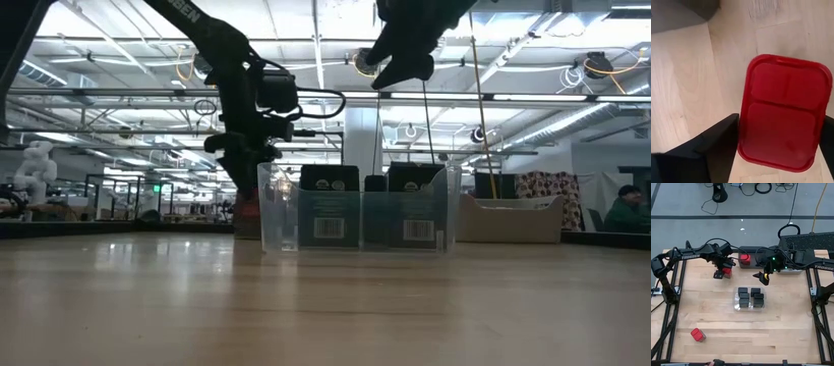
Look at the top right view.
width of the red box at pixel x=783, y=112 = 4.6 cm
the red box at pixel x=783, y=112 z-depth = 9.0 cm
